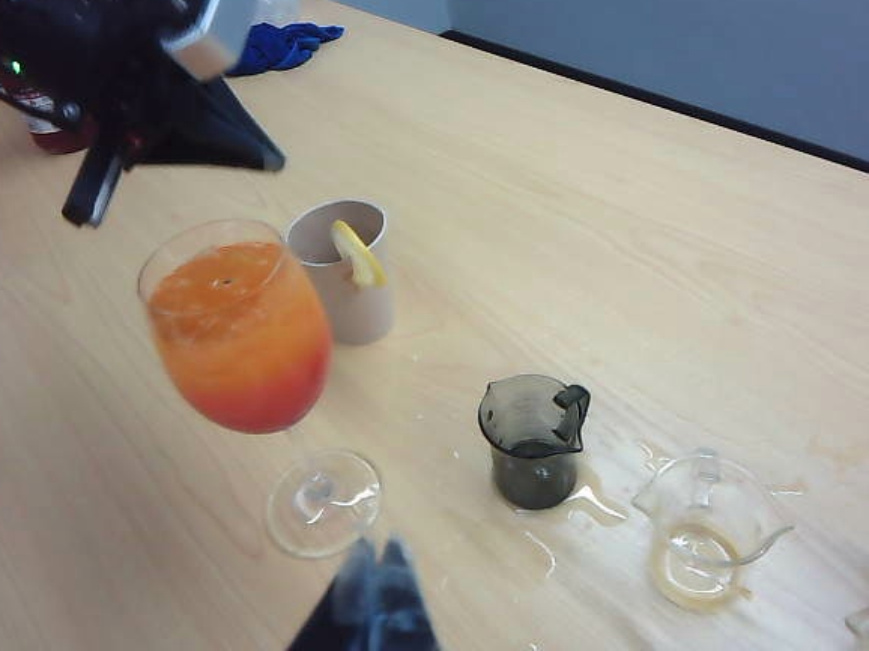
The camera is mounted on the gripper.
1. How much reach is still needed along the approach axis to get level with the lemon slice at pixel column 367, row 271 in m?
0.337
2. what sideways move puts the gripper in line with the lemon slice at pixel column 367, row 271 in m? Use signs: + is right.
-0.050
